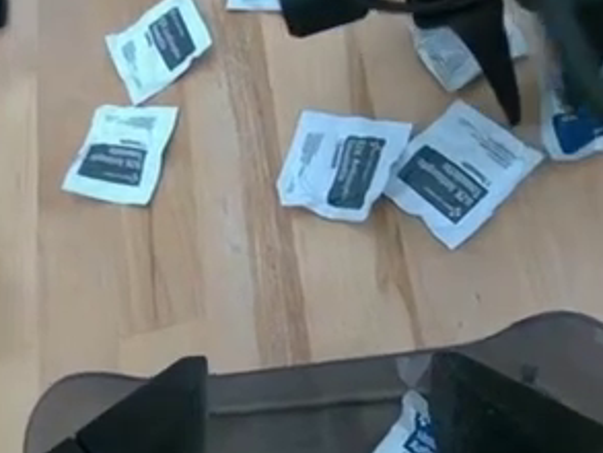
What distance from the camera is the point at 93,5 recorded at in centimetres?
39.6

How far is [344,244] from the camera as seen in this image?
299 mm

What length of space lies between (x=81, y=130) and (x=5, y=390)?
0.145 meters

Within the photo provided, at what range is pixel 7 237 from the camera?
13.96 inches

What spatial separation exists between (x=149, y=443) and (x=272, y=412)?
21.9 cm

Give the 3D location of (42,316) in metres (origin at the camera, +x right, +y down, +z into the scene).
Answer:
(-0.134, 0.046, 0.331)

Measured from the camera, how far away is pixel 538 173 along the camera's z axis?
287 mm

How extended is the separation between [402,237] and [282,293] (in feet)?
0.190

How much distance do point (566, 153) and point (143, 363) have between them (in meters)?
0.207

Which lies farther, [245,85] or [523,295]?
[245,85]

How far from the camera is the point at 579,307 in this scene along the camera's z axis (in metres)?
0.264

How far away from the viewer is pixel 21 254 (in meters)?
0.348

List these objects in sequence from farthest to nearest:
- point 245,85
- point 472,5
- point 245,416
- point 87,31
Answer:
point 87,31, point 245,85, point 245,416, point 472,5

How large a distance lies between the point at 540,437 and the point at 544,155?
0.232 meters

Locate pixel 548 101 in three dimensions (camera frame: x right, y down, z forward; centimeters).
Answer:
(10.4, -5.3, 29.6)

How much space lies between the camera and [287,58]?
34.3cm

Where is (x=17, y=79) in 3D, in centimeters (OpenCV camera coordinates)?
(-17.2, -8.9, 39.4)

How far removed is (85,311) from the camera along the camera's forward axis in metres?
0.324

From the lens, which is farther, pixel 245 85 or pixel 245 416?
pixel 245 85

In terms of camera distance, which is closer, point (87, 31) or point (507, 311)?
point (507, 311)

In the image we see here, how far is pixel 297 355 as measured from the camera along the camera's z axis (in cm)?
28.8

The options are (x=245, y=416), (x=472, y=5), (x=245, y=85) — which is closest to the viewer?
(x=472, y=5)
